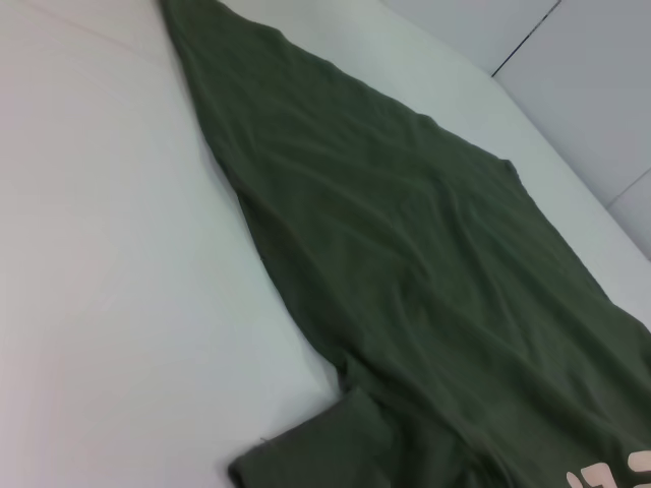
Q: Quick one: depth of point x=647, y=448?
A: 40.9 centimetres
Q: the depth at point x=409, y=214?
A: 51.0 centimetres
Q: In this picture, how far from the camera is point x=94, y=451?
A: 20.5 centimetres
Q: What's the camera's distance to point x=19, y=193?
A: 26.4 centimetres
Q: Can you tell me which is farther away, point x=81, y=153 or point x=420, y=224?
A: Point x=420, y=224
Q: does point x=519, y=252 exceed 25 centimetres in distance from the camera
(Y/N)
A: Y
